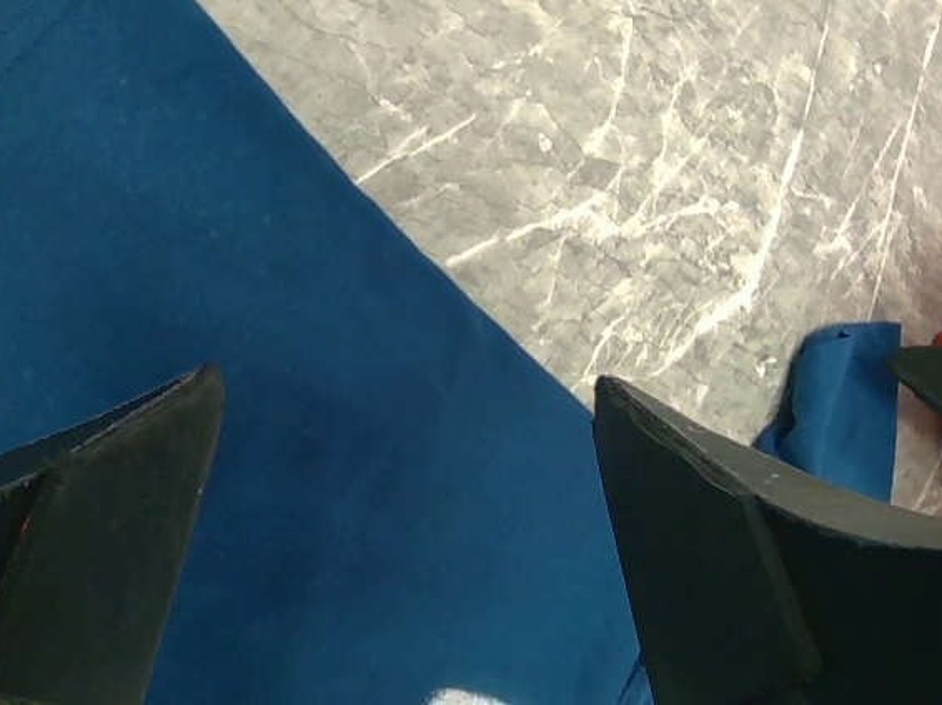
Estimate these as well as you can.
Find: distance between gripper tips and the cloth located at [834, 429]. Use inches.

12.2 inches.

